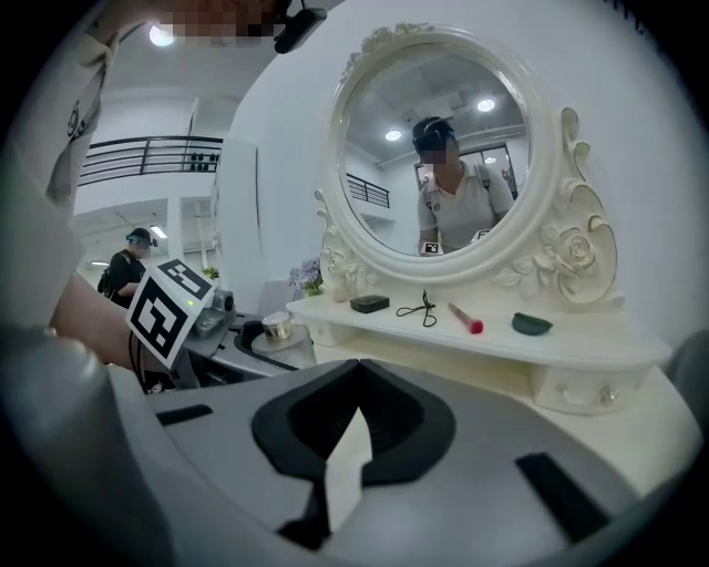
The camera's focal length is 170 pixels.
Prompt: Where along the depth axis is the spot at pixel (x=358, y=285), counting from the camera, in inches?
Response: It's about 16.9 inches away.

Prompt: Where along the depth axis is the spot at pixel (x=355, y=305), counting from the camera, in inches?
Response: It's about 13.6 inches away.

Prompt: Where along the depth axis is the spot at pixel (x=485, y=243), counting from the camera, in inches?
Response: It's about 8.9 inches away.

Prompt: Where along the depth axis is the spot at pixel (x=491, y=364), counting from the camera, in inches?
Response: It's about 8.8 inches away.

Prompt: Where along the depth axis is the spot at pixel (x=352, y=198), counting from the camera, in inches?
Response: It's about 17.0 inches away.

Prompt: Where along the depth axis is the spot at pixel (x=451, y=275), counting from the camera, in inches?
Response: It's about 10.5 inches away.

